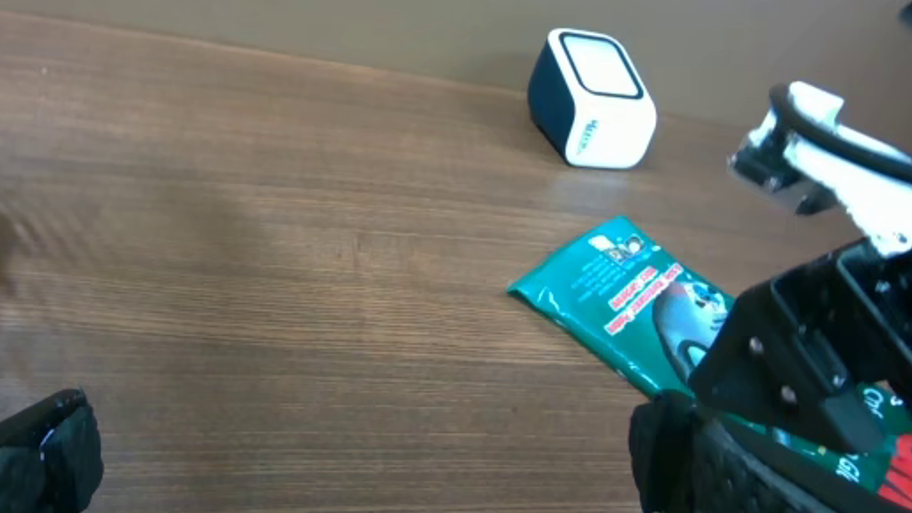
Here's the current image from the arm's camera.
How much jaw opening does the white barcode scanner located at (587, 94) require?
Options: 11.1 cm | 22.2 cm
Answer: 11.1 cm
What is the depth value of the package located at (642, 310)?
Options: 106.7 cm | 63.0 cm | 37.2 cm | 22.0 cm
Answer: 37.2 cm
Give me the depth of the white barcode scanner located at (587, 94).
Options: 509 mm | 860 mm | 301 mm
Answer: 509 mm
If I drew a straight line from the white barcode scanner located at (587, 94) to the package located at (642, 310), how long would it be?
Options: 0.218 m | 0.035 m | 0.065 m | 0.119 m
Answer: 0.218 m
